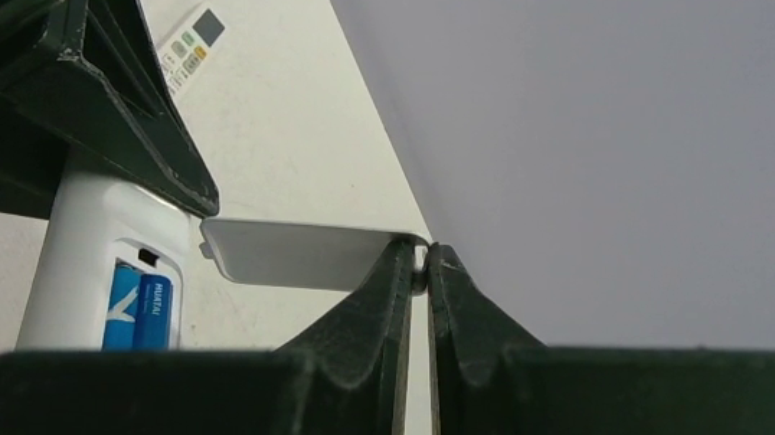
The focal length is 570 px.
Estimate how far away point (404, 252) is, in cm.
13.5
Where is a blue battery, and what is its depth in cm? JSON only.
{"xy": [126, 278], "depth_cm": 16.2}
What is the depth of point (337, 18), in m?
0.79
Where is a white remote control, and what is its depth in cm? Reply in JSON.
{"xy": [187, 49], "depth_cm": 45.1}
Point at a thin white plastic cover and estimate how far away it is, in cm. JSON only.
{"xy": [254, 251], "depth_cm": 15.6}
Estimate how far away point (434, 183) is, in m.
0.80
